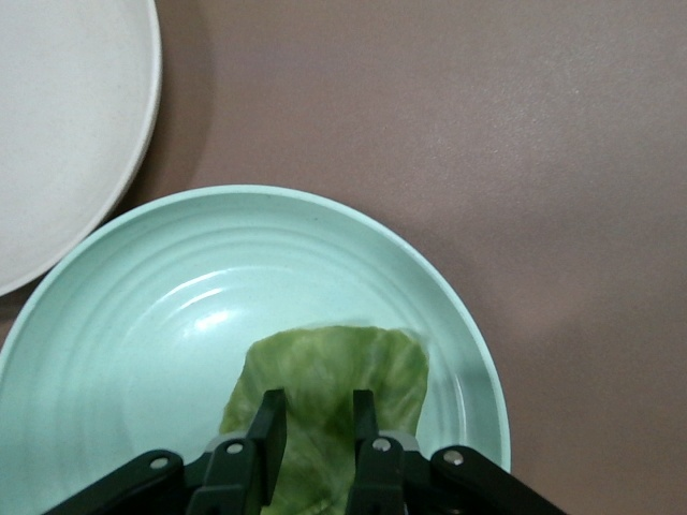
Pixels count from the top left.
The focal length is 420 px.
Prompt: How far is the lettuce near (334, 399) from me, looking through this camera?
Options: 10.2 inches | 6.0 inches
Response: 6.0 inches

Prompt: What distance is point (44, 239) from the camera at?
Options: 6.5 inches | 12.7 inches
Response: 6.5 inches

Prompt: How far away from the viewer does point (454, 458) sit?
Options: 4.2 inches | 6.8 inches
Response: 4.2 inches

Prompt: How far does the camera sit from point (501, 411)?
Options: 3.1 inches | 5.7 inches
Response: 5.7 inches

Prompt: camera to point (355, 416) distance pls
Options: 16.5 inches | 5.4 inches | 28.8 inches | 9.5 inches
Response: 5.4 inches

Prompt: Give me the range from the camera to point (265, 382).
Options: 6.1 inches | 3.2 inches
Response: 6.1 inches

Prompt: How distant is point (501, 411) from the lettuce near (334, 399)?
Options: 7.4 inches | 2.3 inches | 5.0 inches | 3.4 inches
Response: 2.3 inches

